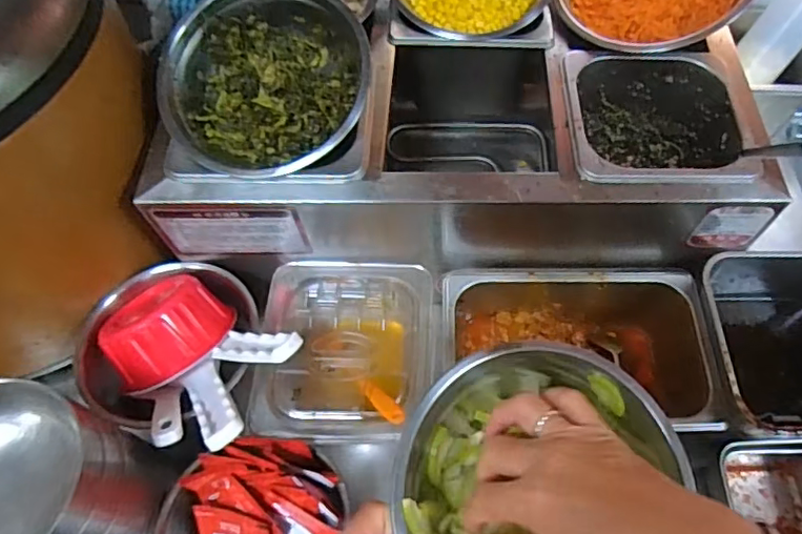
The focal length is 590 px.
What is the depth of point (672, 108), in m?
0.554
